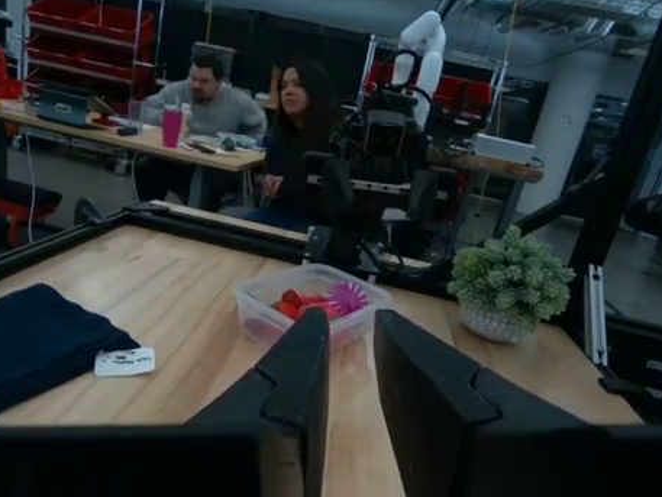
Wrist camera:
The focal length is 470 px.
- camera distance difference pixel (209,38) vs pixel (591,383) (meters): 4.66
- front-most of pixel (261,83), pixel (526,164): pixel (526,164)
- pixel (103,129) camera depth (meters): 2.20
